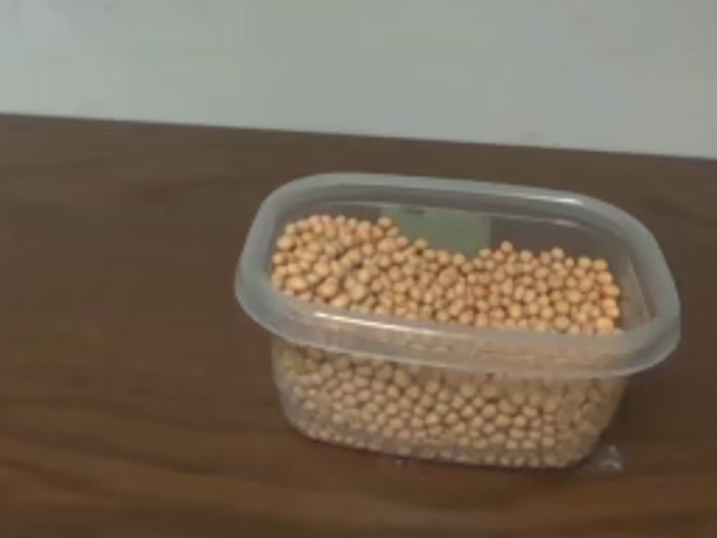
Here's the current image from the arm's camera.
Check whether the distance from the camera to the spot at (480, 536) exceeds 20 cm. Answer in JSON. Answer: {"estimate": true}
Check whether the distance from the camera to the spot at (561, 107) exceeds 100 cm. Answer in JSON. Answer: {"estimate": false}
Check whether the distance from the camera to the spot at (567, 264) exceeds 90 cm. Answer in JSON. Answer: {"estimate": false}
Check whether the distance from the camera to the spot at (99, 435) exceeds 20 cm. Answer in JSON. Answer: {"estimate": true}
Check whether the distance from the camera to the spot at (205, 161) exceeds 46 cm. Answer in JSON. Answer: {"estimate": true}
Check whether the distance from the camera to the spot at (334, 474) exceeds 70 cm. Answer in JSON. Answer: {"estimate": false}
